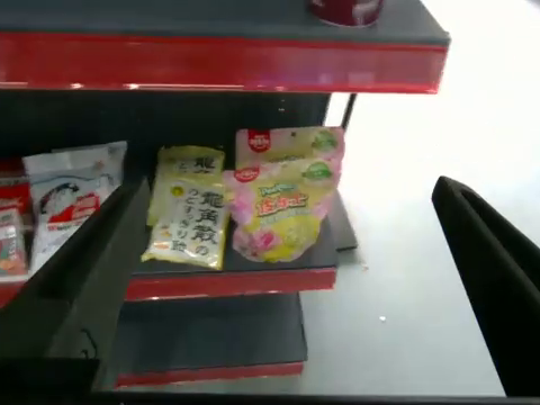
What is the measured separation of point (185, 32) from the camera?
0.294 metres

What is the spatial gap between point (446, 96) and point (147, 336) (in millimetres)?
1975

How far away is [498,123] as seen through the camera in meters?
2.032

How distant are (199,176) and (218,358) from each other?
0.503 meters

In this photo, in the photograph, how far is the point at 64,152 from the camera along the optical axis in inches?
26.48

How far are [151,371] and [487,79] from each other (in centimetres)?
235.8

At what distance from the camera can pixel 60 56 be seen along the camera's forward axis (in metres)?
0.285

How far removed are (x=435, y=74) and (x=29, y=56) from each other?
343 mm

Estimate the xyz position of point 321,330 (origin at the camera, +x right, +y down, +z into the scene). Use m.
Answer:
(0.171, 0.431, 1.252)

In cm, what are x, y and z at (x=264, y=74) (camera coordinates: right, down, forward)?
(-0.5, -10.9, 31.6)

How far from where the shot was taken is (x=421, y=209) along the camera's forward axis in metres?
1.609

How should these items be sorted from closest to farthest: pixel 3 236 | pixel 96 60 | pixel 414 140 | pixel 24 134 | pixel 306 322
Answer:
pixel 96 60 < pixel 3 236 < pixel 24 134 < pixel 306 322 < pixel 414 140

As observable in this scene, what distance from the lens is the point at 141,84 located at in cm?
30.2

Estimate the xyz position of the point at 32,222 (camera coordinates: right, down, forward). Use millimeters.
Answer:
(-418, 35, 638)

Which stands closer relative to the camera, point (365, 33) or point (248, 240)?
point (365, 33)

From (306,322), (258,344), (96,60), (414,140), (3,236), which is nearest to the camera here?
(96,60)

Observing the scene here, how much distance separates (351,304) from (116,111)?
99.7 cm

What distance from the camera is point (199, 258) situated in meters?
0.637

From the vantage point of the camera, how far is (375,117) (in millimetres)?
1935

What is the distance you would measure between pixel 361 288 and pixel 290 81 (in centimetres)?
116.3

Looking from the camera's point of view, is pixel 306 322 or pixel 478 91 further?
pixel 478 91

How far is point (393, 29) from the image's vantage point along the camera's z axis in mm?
329

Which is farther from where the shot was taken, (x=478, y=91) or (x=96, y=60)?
(x=478, y=91)
